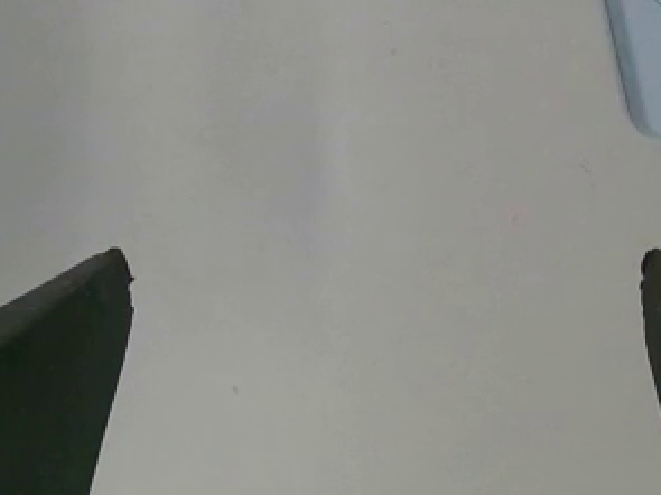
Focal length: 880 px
Looking at the surface at (639, 415) and the surface at (122, 419), what sits nearer the lens is the surface at (122, 419).
Between the surface at (624, 316) and the surface at (639, 415), the distance is four centimetres.
The range from the camera to the surface at (624, 316) is thirty-seven centimetres.
The surface at (637, 458) has a depth from the camera of thirty-seven centimetres.
The scene depth at the surface at (258, 411) is thirty-three centimetres.
Measured point to point, the surface at (122, 419) and the surface at (442, 384) are twelve centimetres apart.
